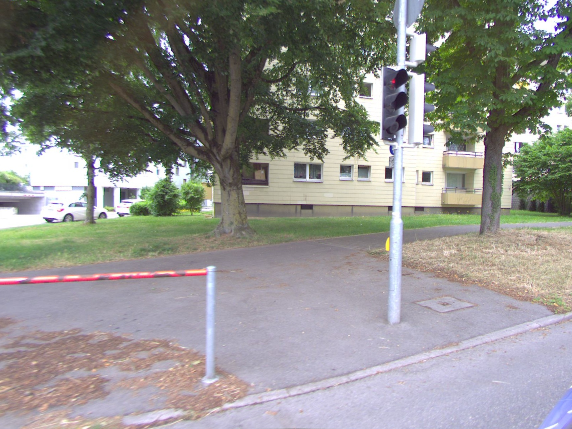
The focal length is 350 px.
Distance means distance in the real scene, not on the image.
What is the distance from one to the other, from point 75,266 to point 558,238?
1301 centimetres

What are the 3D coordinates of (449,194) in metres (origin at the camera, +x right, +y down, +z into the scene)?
(11.89, -1.42, 25.42)

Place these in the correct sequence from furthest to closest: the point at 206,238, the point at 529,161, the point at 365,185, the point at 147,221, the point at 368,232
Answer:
the point at 529,161 > the point at 365,185 > the point at 147,221 > the point at 368,232 > the point at 206,238

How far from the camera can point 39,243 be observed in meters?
10.7

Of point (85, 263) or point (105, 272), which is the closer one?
point (105, 272)

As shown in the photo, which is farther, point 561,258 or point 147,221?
point 147,221

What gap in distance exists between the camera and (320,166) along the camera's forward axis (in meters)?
23.0

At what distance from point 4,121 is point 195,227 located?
743 centimetres

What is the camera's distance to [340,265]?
776 centimetres

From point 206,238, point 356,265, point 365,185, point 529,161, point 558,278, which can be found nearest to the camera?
point 558,278

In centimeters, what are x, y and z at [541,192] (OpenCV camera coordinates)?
(2150, -175, 2909)

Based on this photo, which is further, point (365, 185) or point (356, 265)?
point (365, 185)

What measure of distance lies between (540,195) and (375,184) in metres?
16.3

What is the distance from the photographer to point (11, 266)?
25.3ft

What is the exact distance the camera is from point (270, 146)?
59.8 feet

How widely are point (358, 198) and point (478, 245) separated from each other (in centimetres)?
1383

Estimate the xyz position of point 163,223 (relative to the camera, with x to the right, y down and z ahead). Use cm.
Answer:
(-601, 41, 1770)

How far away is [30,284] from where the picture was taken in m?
6.36

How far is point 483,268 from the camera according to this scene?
270 inches

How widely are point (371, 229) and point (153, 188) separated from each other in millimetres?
15497

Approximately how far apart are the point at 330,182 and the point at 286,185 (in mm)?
2907

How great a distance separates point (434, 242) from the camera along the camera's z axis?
9929 millimetres

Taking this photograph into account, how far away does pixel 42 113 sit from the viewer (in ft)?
38.7
